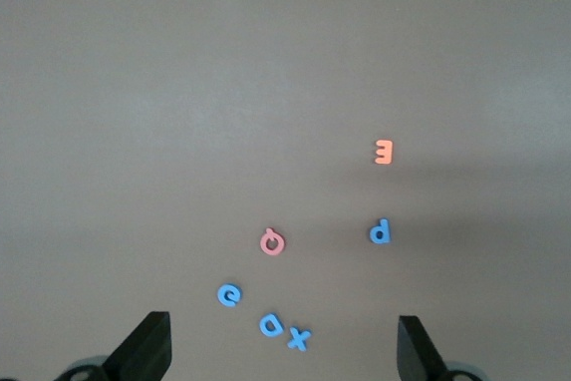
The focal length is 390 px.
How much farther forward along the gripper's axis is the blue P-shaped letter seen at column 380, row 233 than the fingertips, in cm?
37.4 centimetres
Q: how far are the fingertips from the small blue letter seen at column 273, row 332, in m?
0.424 metres
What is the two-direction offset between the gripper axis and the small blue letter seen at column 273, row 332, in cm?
left: 4.2 centimetres, then down: 18.2 centimetres
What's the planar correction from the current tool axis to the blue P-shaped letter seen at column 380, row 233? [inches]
right: 4.3 inches, then down: 1.4 inches
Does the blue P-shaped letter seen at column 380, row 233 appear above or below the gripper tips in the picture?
above
